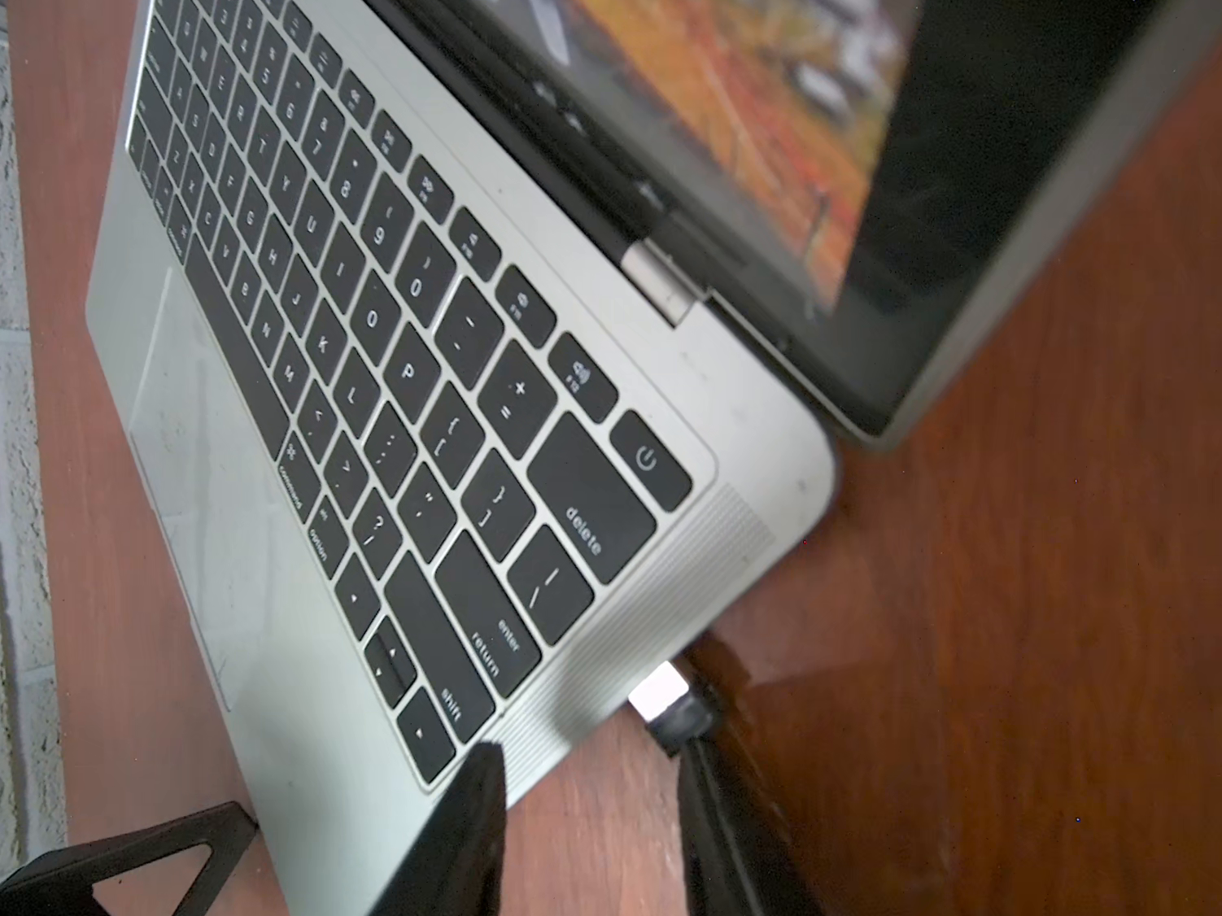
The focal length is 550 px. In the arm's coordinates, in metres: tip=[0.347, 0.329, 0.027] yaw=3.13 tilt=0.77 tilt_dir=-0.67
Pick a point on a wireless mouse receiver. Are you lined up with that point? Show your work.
Wireless mouse receiver: at (669, 695)
Going straight down, the gripper lands at: (645, 749)
Offset right in the picture ≈ 0.007 m
Offset up in the picture ≈ 0.013 m
Picture right, in the arm's axes = (cos(yaw), sin(yaw)) = (cos(3.13), sin(3.13)) = (-1.000, 0.012)
Picture up, in the arm's axes = (-sin(yaw), cos(yaw)) = (-0.012, -1.000)
Move = offset right × picture right + offset up × picture up = 0.007 × (-1.000, 0.012) + 0.013 × (-0.012, -1.000) = (-0.007, -0.013) m
Target = tip + move = (0.347, 0.329) + (-0.007, -0.013) = (0.340, 0.316) m
Length of the move = √((-0.007)² + (-0.013)²) = 0.015 m
Lined up (within 0.02 m)? 0.015 < 0.02, so yes
